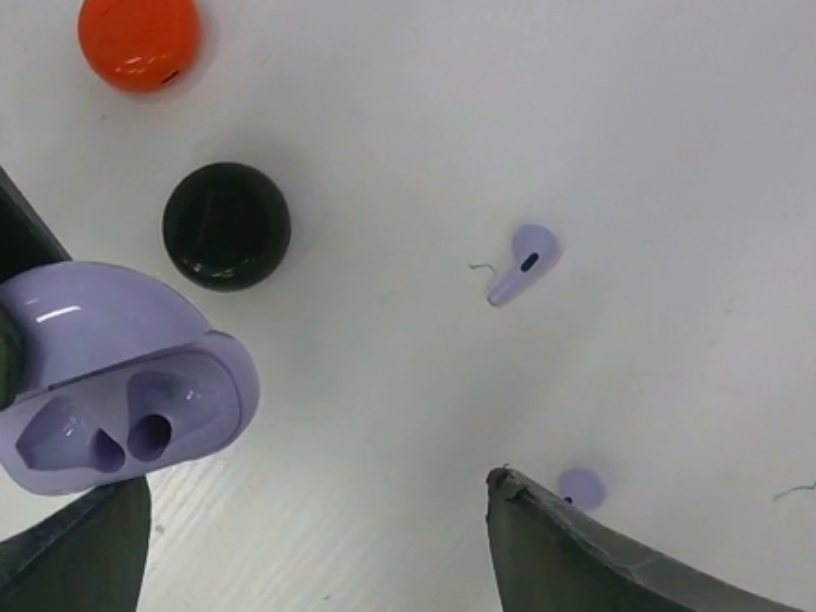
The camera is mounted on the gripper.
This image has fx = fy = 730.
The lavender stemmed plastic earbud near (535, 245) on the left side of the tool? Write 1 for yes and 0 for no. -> 0
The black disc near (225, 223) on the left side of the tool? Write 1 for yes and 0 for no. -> 1
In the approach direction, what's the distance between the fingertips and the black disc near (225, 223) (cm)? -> 13.8
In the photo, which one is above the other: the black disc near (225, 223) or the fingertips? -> the black disc near (225, 223)
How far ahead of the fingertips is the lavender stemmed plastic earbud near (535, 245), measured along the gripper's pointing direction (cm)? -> 12.6
